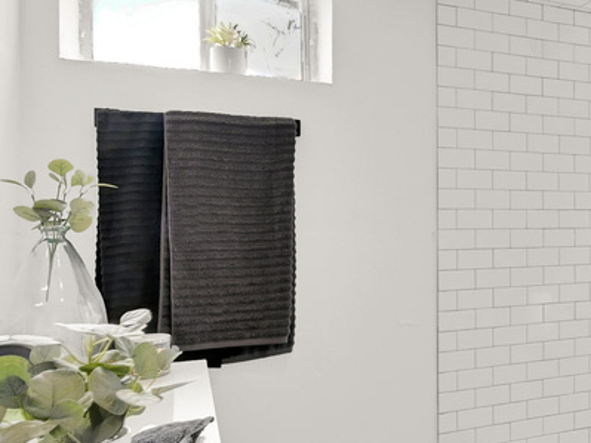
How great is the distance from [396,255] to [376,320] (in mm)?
271

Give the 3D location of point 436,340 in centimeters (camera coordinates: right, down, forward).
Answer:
(60, 49, 257)

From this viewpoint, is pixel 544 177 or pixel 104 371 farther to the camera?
pixel 544 177

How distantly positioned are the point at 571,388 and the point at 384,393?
907 mm

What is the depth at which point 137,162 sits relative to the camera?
7.76ft

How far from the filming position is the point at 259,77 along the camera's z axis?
243cm

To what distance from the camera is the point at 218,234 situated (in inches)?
92.7

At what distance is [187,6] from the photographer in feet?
8.45

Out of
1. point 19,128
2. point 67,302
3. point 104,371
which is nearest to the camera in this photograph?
point 104,371

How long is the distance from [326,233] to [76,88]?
952 mm

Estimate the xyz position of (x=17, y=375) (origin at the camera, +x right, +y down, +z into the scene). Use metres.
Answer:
(-0.40, 0.24, 1.11)

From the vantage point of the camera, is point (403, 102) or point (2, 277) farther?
point (403, 102)

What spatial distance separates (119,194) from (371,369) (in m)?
1.11

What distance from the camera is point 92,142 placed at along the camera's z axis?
2.36 meters

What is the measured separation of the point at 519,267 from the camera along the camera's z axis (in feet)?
8.68

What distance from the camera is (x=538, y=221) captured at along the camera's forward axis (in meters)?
2.67

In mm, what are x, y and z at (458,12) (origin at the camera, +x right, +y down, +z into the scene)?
(692, -877, 2586)

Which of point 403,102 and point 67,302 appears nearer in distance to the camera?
point 67,302

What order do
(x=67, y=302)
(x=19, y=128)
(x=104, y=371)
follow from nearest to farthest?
1. (x=104, y=371)
2. (x=67, y=302)
3. (x=19, y=128)

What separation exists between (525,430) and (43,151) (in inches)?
83.8

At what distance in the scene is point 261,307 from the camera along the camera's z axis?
2.37 metres

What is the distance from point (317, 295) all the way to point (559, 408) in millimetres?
1236

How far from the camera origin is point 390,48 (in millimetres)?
2529
